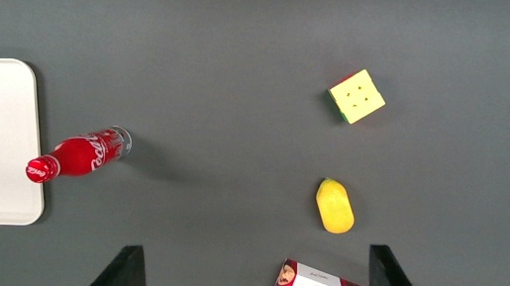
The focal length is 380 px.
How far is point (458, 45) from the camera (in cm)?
57.2
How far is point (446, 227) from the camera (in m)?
0.598
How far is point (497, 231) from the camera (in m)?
0.596
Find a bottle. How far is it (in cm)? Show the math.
Location: (79, 155)
Opposite edges: (74, 137), (83, 174)
Apparent size = sqrt((83 - 74)^2 + (174 - 137)^2) = 38 px
Real size: about 4.8 cm
Depth = focal length * real size / apparent size = 380 * 4.8 / 38 = 48.0 cm
